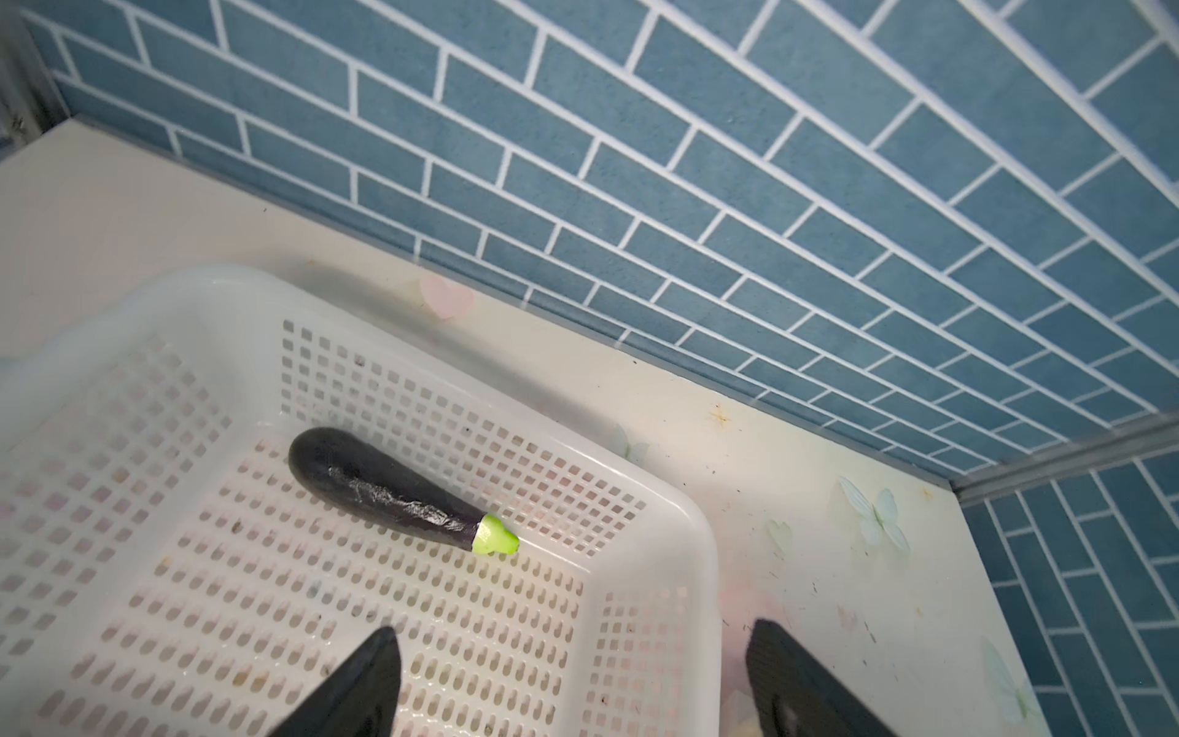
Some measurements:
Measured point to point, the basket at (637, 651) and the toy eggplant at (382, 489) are 192mm apart.
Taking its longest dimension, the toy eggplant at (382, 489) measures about 154mm.
